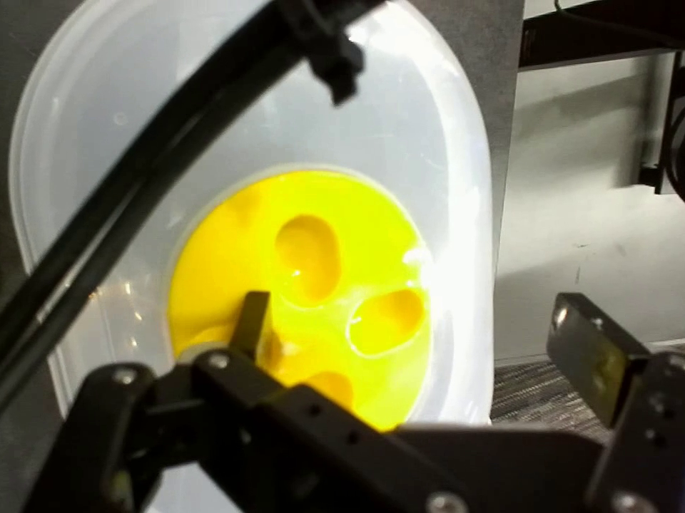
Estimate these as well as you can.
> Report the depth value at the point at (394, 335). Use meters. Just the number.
0.185
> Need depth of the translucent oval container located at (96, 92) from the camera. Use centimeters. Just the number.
22.2
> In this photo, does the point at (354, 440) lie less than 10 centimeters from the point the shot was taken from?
yep
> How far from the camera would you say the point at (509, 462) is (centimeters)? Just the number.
9.0
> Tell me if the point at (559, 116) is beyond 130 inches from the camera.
nope
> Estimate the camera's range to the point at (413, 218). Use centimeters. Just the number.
27.9
